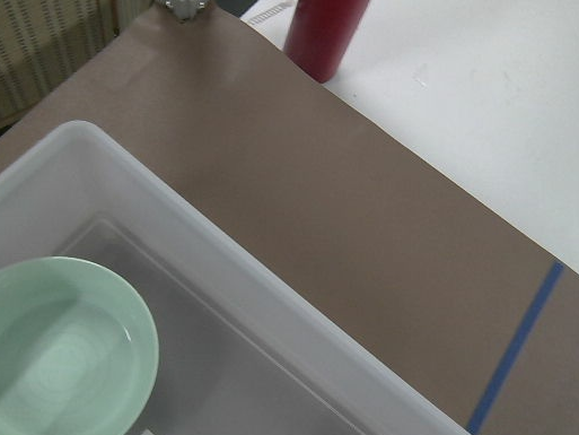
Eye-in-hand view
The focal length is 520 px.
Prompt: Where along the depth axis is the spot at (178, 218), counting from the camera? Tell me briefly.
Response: The z-distance from the camera to the spot at (178, 218) is 292 mm.

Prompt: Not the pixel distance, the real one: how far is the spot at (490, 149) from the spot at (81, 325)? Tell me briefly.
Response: The spot at (490, 149) and the spot at (81, 325) sit about 461 mm from each other.

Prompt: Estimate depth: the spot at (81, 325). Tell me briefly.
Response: From where the picture was taken, the spot at (81, 325) is about 343 mm away.

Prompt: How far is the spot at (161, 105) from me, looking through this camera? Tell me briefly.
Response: From the viewpoint of this photo, the spot at (161, 105) is 412 mm away.

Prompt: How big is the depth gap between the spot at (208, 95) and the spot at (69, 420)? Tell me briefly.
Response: The spot at (208, 95) sits deeper in the scene than the spot at (69, 420), by 101 mm.

